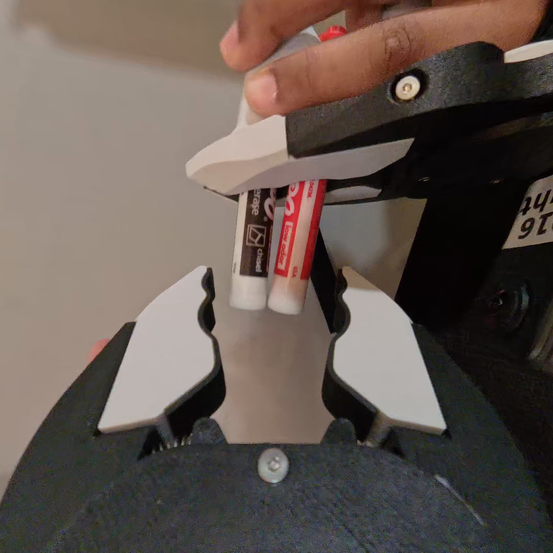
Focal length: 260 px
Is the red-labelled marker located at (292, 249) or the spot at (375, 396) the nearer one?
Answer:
the spot at (375, 396)
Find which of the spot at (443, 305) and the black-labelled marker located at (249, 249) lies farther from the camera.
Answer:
the spot at (443, 305)
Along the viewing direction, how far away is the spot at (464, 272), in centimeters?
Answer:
26.1 centimeters
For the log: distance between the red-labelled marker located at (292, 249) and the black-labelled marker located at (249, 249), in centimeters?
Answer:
2.0 centimeters
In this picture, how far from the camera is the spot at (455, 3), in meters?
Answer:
0.084 meters
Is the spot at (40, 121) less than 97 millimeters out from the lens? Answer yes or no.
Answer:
no
